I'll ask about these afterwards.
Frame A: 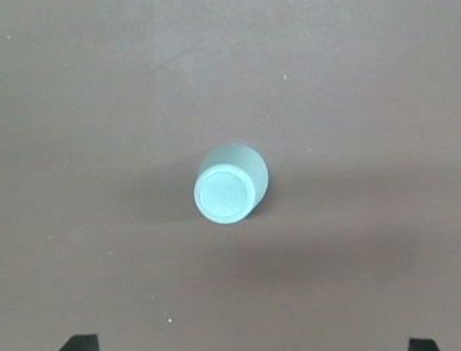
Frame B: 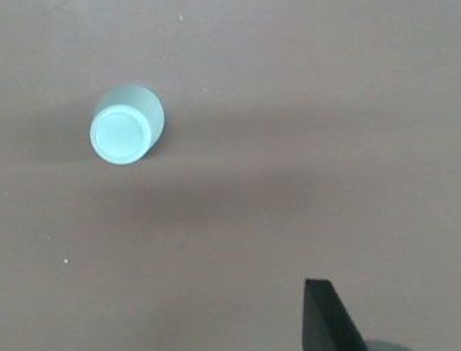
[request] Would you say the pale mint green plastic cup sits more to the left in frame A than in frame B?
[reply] no
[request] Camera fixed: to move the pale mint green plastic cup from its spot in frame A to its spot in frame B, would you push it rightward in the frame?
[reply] no
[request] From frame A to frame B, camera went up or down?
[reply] down
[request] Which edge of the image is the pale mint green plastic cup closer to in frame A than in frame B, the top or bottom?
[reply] bottom
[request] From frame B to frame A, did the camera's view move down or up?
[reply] up
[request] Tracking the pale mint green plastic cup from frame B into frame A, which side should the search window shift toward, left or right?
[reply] right
